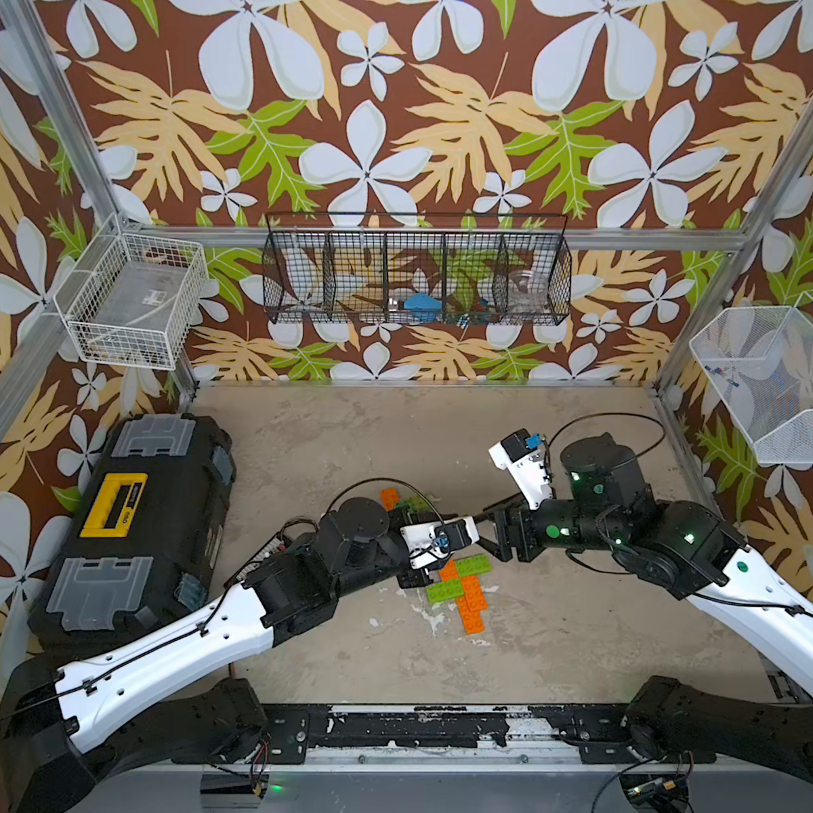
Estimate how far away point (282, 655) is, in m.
0.833
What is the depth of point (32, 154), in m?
0.744
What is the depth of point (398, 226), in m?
0.948
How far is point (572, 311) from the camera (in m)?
1.113
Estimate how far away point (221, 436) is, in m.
0.960
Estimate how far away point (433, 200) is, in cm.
90.8
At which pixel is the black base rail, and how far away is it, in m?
(601, 733), 0.757 m
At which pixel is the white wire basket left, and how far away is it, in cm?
(129, 301), 86.8 cm
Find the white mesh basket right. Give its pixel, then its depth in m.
(778, 372), 0.895 m
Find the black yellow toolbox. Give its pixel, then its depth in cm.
(138, 559), 74.4 cm
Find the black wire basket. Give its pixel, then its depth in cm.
(487, 269), 98.8 cm
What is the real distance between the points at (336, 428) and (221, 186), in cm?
53.1
